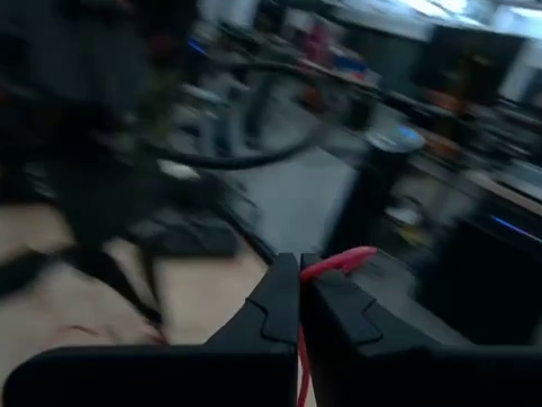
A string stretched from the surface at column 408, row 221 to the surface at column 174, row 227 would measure two hundred forty-three centimetres.
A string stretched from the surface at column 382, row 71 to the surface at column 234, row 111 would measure two hundred ninety-four centimetres.
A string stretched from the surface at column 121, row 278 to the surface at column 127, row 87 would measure fourteen centimetres.
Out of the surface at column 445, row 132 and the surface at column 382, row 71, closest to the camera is the surface at column 445, row 132.
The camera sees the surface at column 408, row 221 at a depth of two hundred seventy-six centimetres.
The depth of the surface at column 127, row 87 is twenty-three centimetres.
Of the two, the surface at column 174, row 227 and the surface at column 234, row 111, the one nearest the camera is the surface at column 174, row 227.
